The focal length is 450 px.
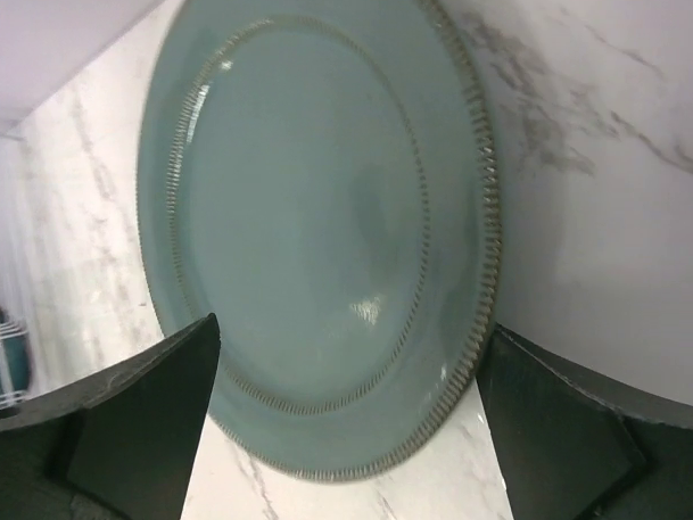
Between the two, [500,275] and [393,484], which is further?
[393,484]

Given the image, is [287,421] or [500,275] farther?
[287,421]

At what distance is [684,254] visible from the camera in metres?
0.112

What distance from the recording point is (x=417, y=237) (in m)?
0.161

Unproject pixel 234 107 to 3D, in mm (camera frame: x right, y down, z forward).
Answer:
(-55, -75, 219)

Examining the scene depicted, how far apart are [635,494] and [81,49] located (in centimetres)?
37.9

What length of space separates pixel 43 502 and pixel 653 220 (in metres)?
0.143

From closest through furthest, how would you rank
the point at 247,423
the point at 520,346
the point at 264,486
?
1. the point at 520,346
2. the point at 247,423
3. the point at 264,486

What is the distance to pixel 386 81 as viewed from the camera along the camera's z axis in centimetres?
15.6

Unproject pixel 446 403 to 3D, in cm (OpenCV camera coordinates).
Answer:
(3.2, 4.6, 14.2)

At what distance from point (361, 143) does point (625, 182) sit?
0.303 ft

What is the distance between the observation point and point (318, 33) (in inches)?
6.95

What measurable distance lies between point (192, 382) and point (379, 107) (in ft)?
0.375

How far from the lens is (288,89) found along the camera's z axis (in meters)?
0.195

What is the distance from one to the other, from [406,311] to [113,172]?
27.1cm

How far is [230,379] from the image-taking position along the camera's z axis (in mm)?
233

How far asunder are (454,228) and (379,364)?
0.217ft

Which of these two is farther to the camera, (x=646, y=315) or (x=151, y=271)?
(x=151, y=271)

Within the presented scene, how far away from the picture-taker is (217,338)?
15.2cm

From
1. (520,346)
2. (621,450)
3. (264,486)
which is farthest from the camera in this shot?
(264,486)

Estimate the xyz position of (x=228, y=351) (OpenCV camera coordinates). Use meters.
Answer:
(-0.063, 0.049, 0.237)

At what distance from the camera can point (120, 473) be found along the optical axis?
0.085 meters

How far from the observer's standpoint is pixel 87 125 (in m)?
0.351
